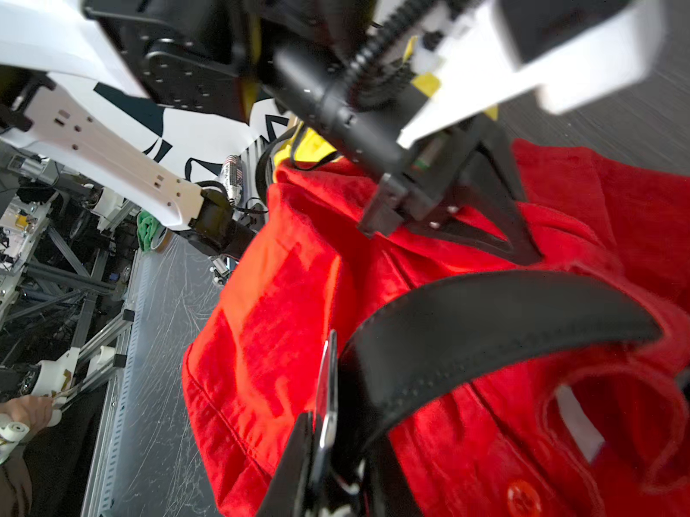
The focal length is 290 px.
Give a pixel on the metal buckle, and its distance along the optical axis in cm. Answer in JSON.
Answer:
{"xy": [327, 403], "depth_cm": 6.9}

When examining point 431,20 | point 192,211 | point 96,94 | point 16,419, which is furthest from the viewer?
point 96,94

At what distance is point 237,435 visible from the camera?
26.3cm

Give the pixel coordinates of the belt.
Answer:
[479,322]

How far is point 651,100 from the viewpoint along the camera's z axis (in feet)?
0.92

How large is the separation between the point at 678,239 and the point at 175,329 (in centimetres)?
74.9

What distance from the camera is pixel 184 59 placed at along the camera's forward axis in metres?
0.16

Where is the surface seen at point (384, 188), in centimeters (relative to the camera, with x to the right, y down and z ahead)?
(2.0, -3.4, 15.2)

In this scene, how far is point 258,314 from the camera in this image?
0.839 ft

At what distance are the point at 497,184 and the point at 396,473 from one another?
0.494 feet

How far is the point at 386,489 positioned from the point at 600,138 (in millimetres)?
372

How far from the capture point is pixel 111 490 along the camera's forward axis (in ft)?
1.80

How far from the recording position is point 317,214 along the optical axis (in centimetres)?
25.4

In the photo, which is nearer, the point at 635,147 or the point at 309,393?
the point at 309,393

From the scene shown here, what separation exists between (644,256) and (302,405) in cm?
27.9

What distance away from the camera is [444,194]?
0.16 meters

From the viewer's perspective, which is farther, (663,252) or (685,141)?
(685,141)

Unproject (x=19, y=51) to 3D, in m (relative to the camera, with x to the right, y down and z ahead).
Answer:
(-0.228, -0.136, 0.201)

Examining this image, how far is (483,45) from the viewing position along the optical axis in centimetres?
10.4
